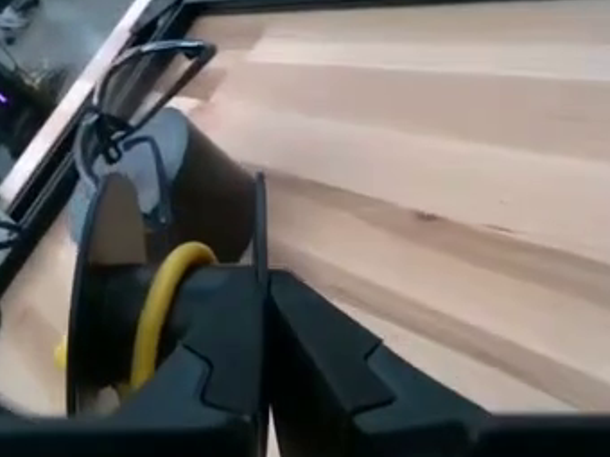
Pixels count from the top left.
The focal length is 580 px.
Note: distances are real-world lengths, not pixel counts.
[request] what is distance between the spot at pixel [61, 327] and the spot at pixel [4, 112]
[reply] Just about 2142 mm.
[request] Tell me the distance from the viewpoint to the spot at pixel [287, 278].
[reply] The depth is 99 mm.
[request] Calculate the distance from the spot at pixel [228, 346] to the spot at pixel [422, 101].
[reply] That's roughly 302 mm.
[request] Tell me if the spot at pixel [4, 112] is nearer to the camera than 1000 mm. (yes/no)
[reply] no
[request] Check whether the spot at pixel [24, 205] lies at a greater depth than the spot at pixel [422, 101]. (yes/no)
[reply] yes
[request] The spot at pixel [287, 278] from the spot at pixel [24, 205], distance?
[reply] roughly 533 mm
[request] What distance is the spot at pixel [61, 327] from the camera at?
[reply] I'd say 440 mm.
